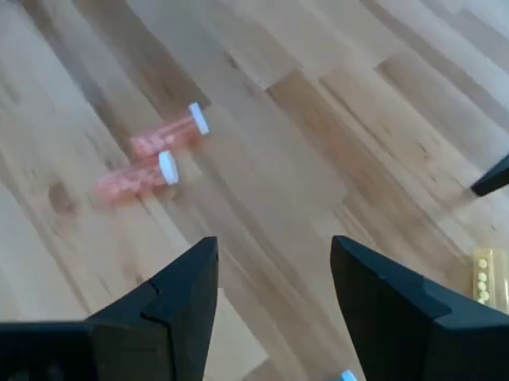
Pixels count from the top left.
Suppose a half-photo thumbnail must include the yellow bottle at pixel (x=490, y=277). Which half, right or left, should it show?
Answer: Right.
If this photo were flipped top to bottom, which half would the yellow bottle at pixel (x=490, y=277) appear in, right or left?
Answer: Right.
